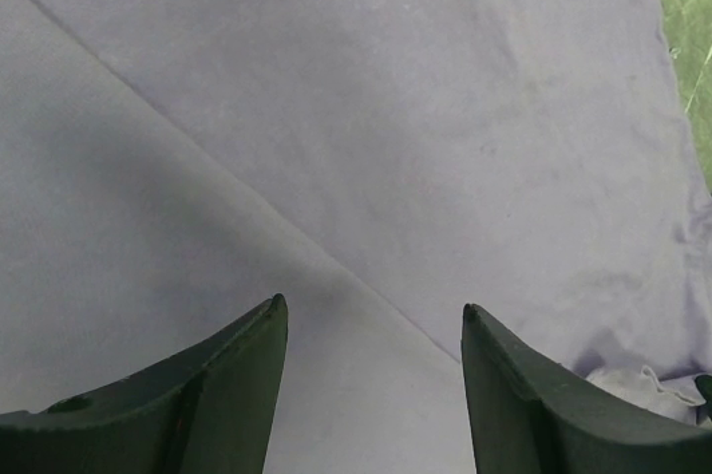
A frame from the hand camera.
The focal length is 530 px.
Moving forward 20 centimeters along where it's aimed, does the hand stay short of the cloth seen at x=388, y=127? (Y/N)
N.
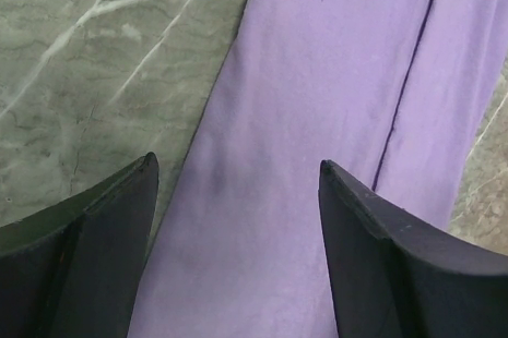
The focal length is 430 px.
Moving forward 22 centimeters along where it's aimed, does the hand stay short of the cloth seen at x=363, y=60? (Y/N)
N.
